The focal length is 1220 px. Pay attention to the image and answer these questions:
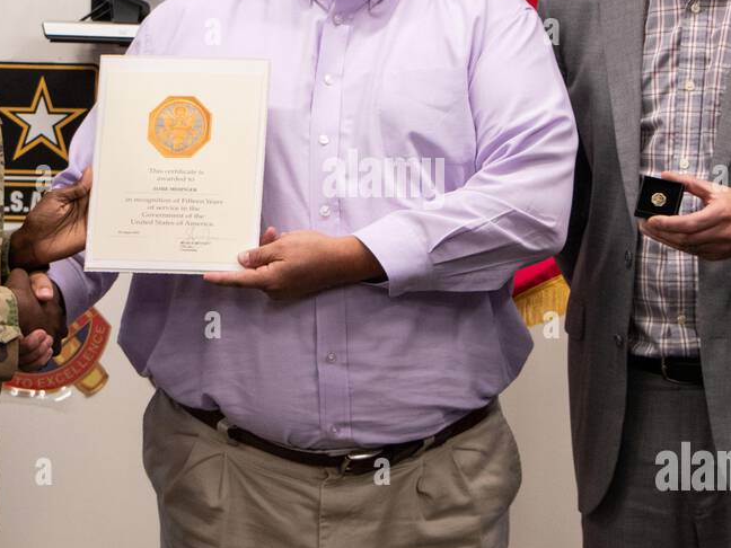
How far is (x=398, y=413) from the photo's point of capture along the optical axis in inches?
71.6

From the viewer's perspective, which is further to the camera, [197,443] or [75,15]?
[75,15]

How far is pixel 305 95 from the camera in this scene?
1883 mm

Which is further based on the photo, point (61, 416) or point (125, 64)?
point (61, 416)

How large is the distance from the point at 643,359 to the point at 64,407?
1.79 m

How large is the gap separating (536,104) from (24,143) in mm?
1795

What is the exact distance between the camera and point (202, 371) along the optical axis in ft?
6.14

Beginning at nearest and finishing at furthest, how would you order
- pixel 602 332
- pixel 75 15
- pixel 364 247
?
pixel 364 247 < pixel 602 332 < pixel 75 15

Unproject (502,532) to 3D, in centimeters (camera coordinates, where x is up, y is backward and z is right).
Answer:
(-41, -196, 22)

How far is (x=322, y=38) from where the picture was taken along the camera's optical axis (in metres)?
1.92

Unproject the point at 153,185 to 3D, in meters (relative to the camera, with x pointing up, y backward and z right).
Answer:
(0.13, -1.84, -0.32)

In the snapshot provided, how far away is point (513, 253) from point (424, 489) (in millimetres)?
379

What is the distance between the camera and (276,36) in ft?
6.34

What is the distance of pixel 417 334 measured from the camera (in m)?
1.85

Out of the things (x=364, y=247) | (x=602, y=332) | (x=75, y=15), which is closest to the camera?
(x=364, y=247)

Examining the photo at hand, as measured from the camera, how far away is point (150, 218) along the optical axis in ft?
6.00

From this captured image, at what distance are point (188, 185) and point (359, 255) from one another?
287mm

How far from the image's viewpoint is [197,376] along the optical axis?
1.87m

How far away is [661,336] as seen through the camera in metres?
2.01

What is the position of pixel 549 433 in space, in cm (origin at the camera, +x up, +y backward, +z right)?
(-43, -326, 49)

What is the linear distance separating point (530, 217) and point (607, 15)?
0.50 m

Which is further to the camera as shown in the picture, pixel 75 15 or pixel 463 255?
pixel 75 15

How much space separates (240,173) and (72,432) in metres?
1.69
